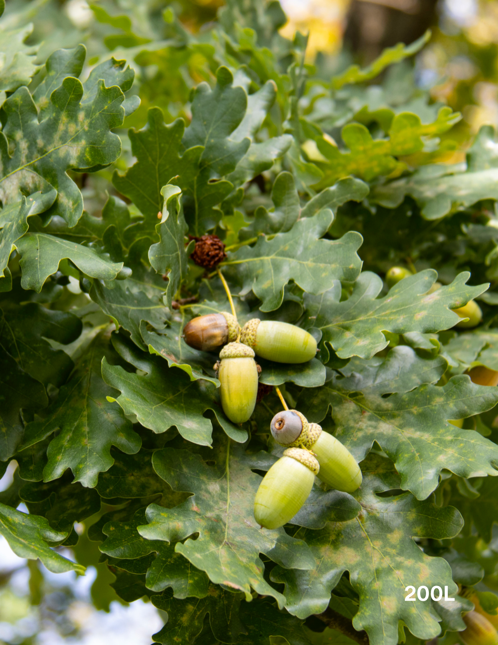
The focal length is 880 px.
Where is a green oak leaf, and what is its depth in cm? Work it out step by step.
Position in the image: (385, 311)
Opposite edges: (308, 326), (486, 288)
Size in pixels = sqrt((486 - 308)**2 + (326 - 288)**2) = 182 px
Actual size ~ 6.6 cm
Distance from the camera = focal length * actual size / size in pixels = 880 * 6.6 / 182 = 31.9 cm
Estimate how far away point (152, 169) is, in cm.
33.3
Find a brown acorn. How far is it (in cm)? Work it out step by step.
Position in the image: (211, 331)
Opposite edges: (183, 337), (240, 325)
Size in pixels = sqrt((240 - 183)**2 + (337 - 325)**2) = 58 px
Actual size ~ 2.1 cm
Distance from the camera = focal length * actual size / size in pixels = 880 * 2.1 / 58 = 31.9 cm
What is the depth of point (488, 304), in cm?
39.6
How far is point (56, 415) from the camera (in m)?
0.31
